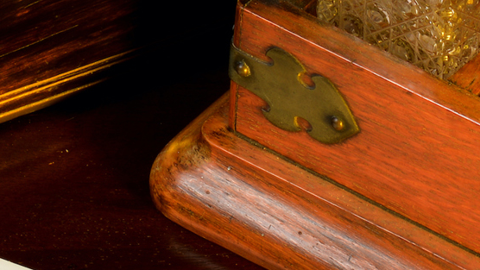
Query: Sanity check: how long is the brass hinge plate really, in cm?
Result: 4.5 cm
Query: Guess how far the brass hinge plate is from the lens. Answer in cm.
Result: 70.6 cm
